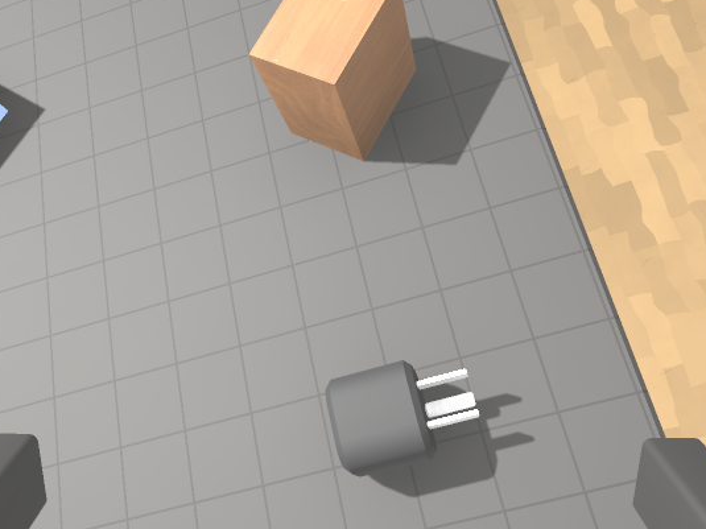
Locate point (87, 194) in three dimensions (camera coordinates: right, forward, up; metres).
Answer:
(-0.113, 0.293, 0.030)

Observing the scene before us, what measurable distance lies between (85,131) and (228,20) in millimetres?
81

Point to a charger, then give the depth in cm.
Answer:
(389, 417), 20.5 cm

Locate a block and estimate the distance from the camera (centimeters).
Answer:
[337, 54], 22.8 centimeters

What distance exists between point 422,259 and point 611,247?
1004 mm

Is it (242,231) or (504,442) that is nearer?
(504,442)

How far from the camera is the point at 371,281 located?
25.4 cm

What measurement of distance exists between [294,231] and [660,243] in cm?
103.5

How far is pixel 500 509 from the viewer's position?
0.717ft

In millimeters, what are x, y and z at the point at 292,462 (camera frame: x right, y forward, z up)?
(-21, 237, -68)

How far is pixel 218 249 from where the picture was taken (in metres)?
0.271

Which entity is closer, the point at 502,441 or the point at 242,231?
the point at 502,441

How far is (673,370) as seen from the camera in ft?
3.558

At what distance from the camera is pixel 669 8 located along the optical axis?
4.279 ft

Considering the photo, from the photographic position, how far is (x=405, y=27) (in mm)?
256

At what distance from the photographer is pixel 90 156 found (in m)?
0.300

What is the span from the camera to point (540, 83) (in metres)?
1.304

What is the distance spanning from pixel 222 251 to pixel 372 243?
0.196 feet
